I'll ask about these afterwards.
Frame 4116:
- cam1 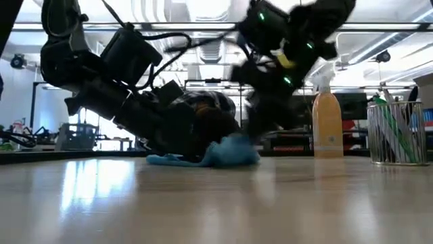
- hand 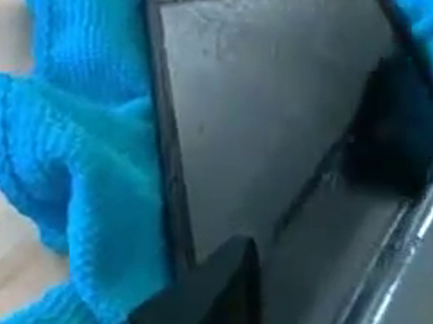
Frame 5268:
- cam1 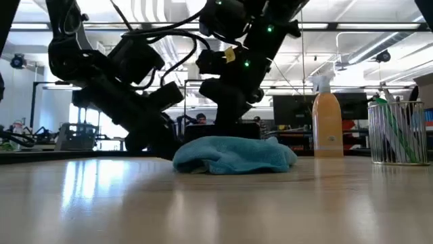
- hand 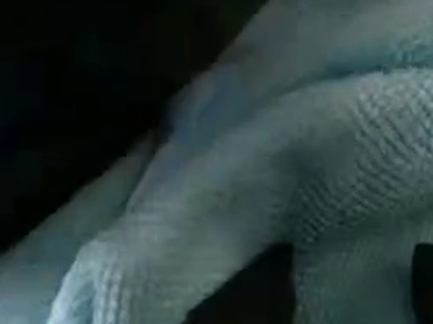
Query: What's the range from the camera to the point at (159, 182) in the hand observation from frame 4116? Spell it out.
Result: thirteen centimetres
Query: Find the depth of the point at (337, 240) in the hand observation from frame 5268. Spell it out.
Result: eleven centimetres
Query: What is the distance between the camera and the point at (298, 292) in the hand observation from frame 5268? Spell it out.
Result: ten centimetres
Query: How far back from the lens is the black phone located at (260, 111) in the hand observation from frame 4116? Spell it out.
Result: thirteen centimetres
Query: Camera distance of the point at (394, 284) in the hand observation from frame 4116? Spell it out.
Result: eleven centimetres
